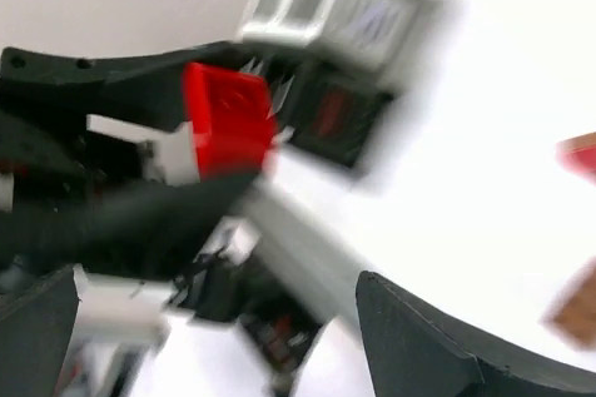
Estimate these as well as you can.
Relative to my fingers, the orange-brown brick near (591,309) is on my right.
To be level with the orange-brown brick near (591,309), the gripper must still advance 8.8 centimetres.
